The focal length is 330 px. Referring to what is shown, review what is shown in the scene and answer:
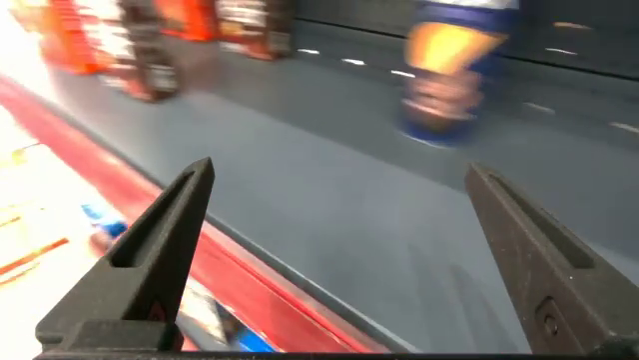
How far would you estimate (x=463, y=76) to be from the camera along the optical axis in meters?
0.242
